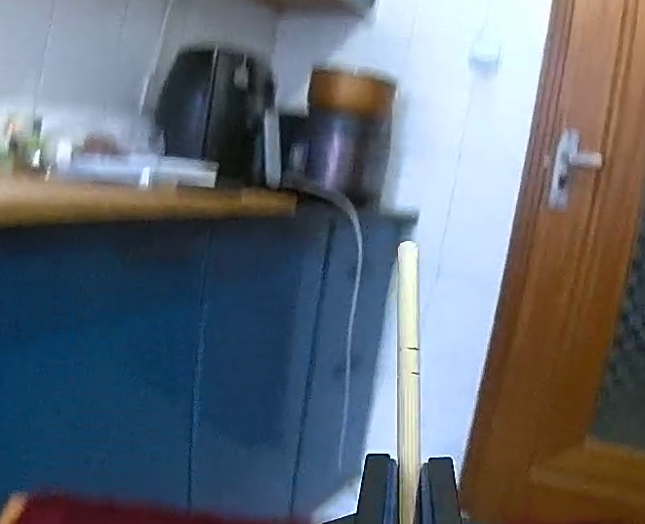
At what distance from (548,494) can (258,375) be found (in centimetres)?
83.1

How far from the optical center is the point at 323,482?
1475 mm

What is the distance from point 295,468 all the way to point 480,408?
505mm

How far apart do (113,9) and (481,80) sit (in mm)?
915

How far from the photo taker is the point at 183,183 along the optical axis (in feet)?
3.00

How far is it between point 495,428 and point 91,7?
53.76 inches

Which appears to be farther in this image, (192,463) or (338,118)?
(338,118)

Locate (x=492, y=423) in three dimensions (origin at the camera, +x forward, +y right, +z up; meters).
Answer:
(1.420, 0.419, -0.403)

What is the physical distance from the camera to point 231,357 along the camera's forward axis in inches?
39.99

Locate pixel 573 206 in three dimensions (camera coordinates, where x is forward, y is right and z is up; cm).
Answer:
(129.7, 57.0, 13.6)

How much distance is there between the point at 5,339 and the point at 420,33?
1.31 m

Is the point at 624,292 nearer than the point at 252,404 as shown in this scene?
No

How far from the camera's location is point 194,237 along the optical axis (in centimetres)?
86.7

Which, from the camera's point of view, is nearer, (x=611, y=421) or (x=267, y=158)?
(x=267, y=158)

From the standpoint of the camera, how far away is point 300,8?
164.5cm

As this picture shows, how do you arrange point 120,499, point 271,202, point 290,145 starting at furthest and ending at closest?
point 290,145 → point 271,202 → point 120,499

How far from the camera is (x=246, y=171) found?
1203 millimetres

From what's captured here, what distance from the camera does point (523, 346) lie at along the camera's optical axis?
1.37m

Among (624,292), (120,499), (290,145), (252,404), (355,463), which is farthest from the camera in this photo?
(355,463)

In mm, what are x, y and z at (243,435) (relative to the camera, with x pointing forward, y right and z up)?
(1093, -154, -321)

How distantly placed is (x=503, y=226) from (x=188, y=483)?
969 mm

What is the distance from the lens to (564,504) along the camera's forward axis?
1357 mm

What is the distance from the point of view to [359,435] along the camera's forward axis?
1.63 meters
